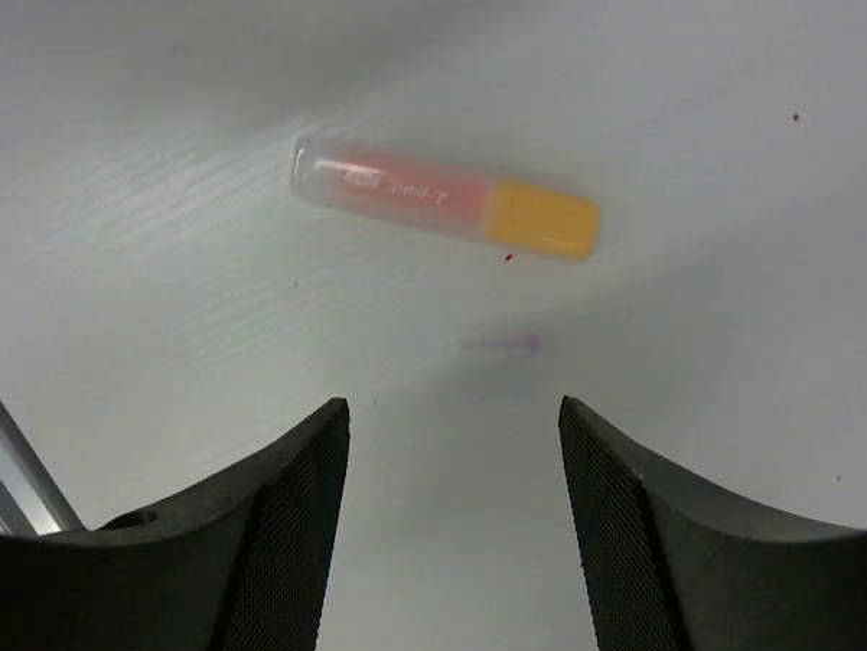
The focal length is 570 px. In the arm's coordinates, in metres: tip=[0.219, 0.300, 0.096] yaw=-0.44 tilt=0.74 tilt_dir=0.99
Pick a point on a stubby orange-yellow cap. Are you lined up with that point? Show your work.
Stubby orange-yellow cap: pixel (541, 220)
Spot straight below the gripper: (426, 359)
Offset right in the picture ≈ 0.043 m
Offset up in the picture ≈ 0.057 m
Picture right, in the arm's axes = (cos(yaw), sin(yaw)) = (cos(-0.44), sin(-0.44)) = (0.905, -0.426)
Picture up, in the arm's axes = (-sin(yaw), cos(yaw)) = (0.426, 0.905)
Move = offset right × picture right + offset up × picture up = 0.043 × (0.905, -0.426) + 0.057 × (0.426, 0.905) = (0.063, 0.033) m
Target = tip + move = (0.219, 0.300) + (0.063, 0.033) = (0.282, 0.333) m
Distance to move = √(0.063² + 0.033²) = 0.071 m
Lined up (within 0.02 m)? 0.071 ≥ 0.02, so no
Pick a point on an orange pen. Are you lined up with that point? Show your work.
Orange pen: pixel (404, 188)
Spot straight below the gripper: (426, 359)
Offset right in the picture ≈ -0.009 m
Offset up in the picture ≈ 0.068 m
Picture right, in the arm's axes = (cos(yaw), sin(yaw)) = (cos(-0.44), sin(-0.44)) = (0.905, -0.426)
Picture up, in the arm's axes = (-sin(yaw), cos(yaw)) = (0.426, 0.905)
Move = offset right × picture right + offset up × picture up = -0.009 × (0.905, -0.426) + 0.068 × (0.426, 0.905) = (0.021, 0.065) m
Target = tip + move = (0.219, 0.300) + (0.021, 0.065) = (0.240, 0.365) m
Distance to move = √(0.021² + 0.065²) = 0.068 m
Lined up (within 0.02 m)? 0.068 ≥ 0.02, so no
